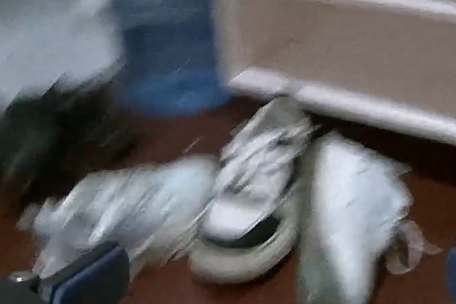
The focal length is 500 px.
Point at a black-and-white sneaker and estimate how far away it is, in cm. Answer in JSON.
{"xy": [251, 219], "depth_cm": 48.6}
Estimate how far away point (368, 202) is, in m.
0.513
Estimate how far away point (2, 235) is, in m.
0.563
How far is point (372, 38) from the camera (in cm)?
80.7
